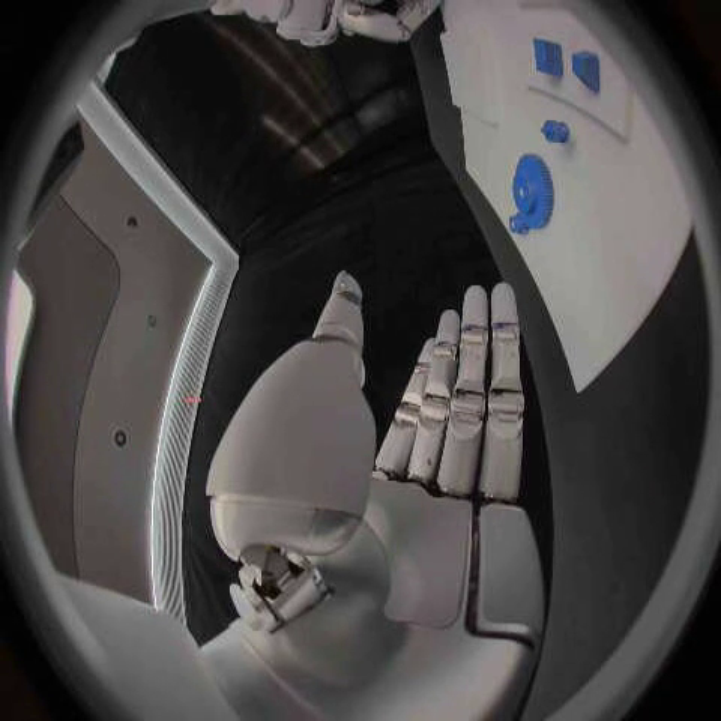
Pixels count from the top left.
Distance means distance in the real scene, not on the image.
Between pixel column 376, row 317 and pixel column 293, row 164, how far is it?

approx 978 mm

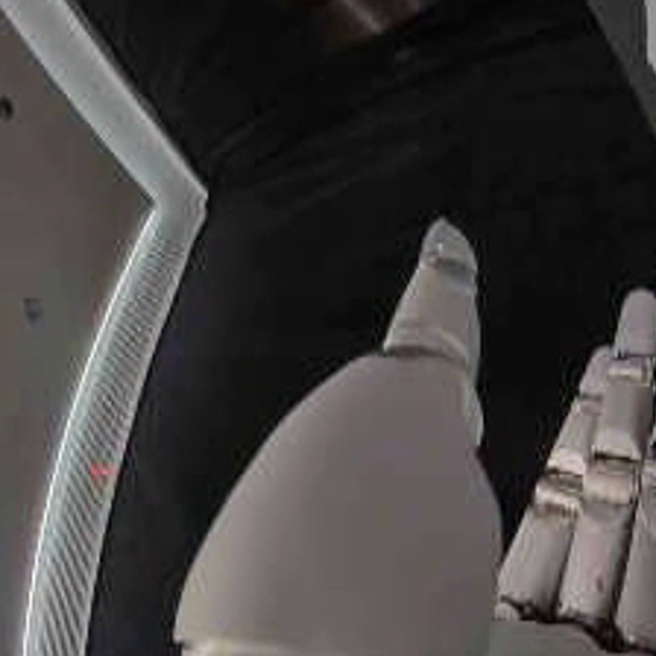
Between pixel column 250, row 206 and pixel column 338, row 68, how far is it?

approx 501 mm

